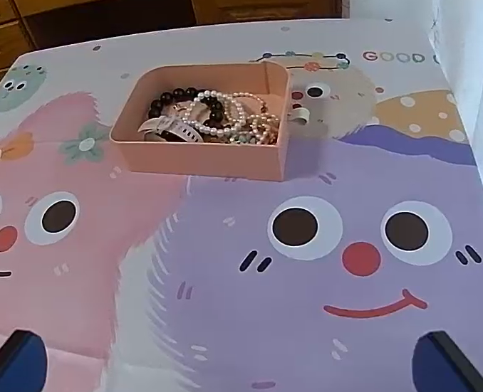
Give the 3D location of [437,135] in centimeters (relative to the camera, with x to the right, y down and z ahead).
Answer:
(21.1, -6.6, 43.4)

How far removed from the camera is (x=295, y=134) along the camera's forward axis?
0.461 meters

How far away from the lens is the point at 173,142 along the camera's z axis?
44.4 centimetres

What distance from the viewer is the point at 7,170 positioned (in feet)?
1.629

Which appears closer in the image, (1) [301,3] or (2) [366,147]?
(2) [366,147]

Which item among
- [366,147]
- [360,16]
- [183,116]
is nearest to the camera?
[366,147]

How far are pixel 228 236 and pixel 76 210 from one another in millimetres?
169

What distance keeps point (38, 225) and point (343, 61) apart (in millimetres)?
416

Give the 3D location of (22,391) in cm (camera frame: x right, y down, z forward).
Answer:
(-5.3, 4.8, 8.9)

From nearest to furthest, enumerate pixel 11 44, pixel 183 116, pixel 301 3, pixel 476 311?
pixel 476 311, pixel 183 116, pixel 301 3, pixel 11 44

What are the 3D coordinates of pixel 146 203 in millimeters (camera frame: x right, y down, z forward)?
(-95, 7, 431)

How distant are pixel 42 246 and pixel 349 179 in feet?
1.039

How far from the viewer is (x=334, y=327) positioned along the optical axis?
32.9 cm

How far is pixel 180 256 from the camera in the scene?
388 millimetres

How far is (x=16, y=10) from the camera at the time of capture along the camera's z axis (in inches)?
39.94

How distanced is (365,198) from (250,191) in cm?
11.0

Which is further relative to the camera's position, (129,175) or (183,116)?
(183,116)

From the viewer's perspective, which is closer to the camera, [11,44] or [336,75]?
[336,75]

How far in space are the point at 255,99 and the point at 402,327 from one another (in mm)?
301

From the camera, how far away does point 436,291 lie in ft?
1.092

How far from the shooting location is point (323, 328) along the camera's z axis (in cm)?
33.0

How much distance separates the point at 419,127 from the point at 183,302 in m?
0.305

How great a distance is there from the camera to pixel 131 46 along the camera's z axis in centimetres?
62.3
